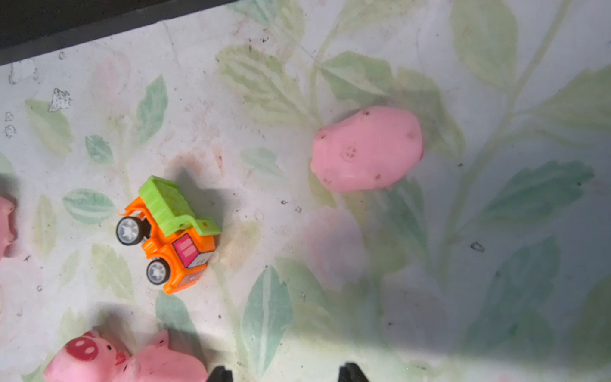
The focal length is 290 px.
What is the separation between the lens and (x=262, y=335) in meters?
0.148

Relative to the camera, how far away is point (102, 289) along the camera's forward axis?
0.159 m

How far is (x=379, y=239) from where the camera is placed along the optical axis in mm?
144

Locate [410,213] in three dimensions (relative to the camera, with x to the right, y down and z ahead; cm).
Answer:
(4.9, 1.0, 14.3)

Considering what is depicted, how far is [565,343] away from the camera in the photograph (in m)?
0.135

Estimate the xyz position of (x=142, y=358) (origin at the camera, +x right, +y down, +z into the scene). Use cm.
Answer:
(-8.2, 7.9, 13.4)

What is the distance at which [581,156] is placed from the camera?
0.448ft

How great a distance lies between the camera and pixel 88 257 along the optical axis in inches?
6.33

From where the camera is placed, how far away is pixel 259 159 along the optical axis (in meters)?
0.151

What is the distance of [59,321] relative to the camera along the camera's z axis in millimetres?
162

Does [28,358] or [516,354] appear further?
[28,358]

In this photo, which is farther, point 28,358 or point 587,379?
point 28,358

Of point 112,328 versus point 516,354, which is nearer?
point 516,354

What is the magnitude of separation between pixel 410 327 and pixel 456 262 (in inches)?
1.41

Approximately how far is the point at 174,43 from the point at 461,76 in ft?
0.478

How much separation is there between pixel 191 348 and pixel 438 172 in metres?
0.154

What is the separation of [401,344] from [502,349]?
43 millimetres

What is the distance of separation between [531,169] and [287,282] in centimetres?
12.0

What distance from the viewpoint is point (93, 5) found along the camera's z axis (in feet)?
0.503

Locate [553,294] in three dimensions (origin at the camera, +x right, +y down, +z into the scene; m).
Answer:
(0.107, 0.043, 0.136)

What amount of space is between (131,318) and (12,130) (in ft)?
0.446
